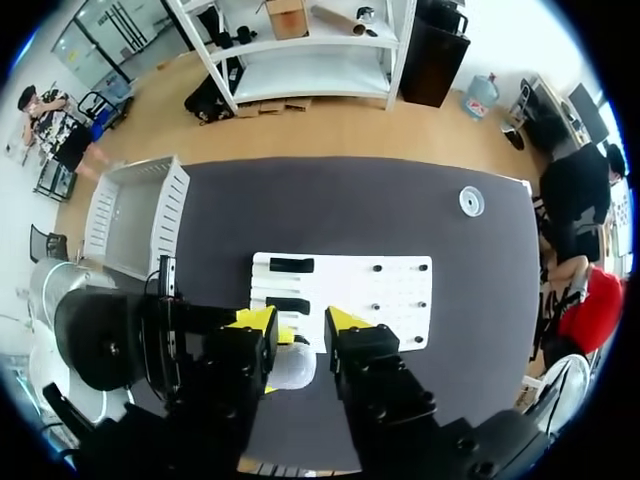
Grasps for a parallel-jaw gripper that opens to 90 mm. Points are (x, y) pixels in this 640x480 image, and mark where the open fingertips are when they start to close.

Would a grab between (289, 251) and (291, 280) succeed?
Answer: Yes

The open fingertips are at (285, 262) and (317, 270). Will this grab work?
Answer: No

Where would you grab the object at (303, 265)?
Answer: [[292, 279], [293, 252]]

